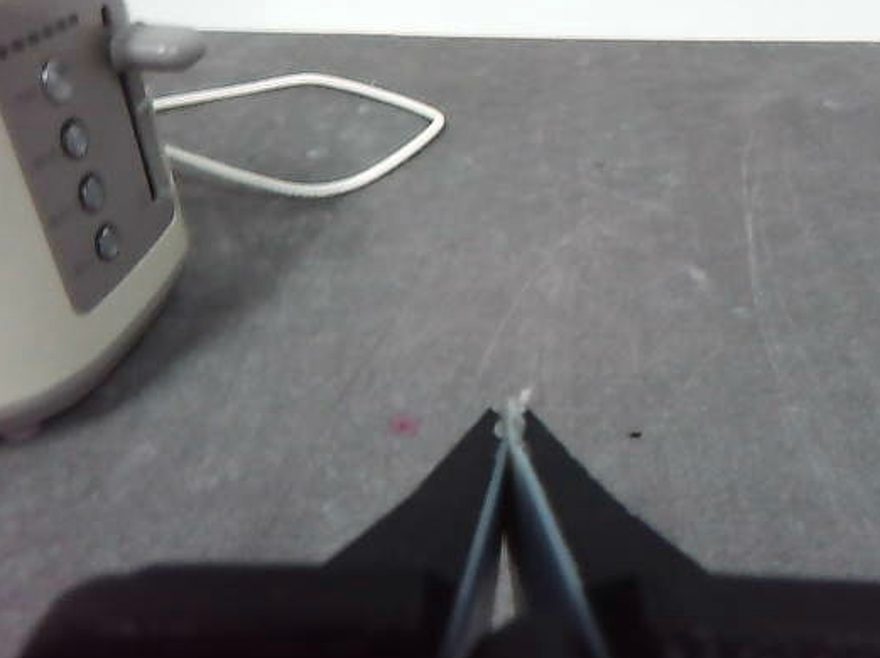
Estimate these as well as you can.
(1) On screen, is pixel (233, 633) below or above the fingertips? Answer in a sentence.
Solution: In the image, pixel (233, 633) is below the fingertips.
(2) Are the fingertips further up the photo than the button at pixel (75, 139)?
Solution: No.
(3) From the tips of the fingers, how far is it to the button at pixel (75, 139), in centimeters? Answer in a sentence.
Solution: The separation between the fingertips and the button at pixel (75, 139) measures 21.0cm.
